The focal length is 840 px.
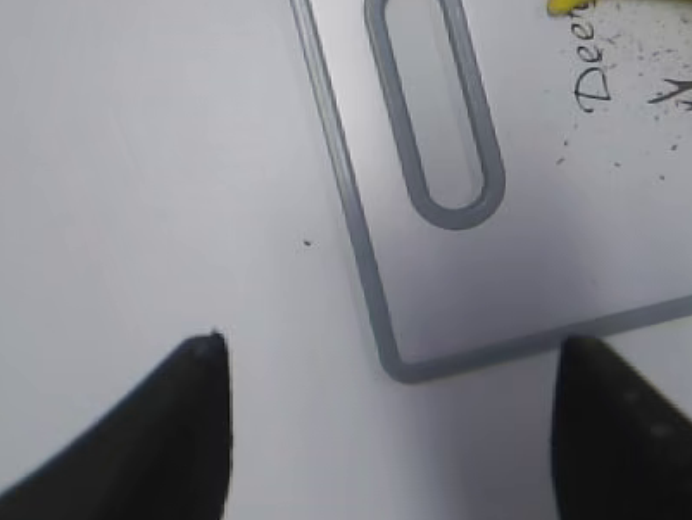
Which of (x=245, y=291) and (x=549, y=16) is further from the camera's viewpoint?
(x=245, y=291)

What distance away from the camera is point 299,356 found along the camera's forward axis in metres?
0.36

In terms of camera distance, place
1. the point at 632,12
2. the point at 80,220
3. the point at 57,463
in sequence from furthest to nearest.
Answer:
1. the point at 80,220
2. the point at 632,12
3. the point at 57,463

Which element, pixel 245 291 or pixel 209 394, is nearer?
pixel 209 394

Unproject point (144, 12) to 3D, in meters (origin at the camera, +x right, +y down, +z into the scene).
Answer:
(-0.083, -0.102, 0.345)

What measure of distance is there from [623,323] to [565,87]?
0.10m

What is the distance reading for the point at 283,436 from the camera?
0.37 meters

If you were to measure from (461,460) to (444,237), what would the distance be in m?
0.09

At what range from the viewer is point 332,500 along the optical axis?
37.0cm

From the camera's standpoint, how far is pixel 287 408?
365 mm

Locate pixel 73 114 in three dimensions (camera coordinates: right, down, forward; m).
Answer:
(-0.113, -0.060, 0.353)

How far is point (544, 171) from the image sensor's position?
341 millimetres

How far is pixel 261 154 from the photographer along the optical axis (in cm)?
35.1

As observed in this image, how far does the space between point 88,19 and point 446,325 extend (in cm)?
19.4

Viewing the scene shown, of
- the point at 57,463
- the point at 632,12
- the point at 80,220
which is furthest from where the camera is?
the point at 80,220

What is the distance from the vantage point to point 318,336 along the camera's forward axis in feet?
1.18

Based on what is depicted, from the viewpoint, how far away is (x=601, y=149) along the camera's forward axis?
33.8cm

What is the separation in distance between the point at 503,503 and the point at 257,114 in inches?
7.54

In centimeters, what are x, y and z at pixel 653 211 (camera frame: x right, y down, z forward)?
(12.5, -2.0, 34.1)

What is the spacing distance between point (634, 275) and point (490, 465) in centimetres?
9.9

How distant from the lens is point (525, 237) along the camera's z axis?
345 mm

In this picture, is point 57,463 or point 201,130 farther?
point 201,130

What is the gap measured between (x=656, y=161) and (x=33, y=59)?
25.9 cm
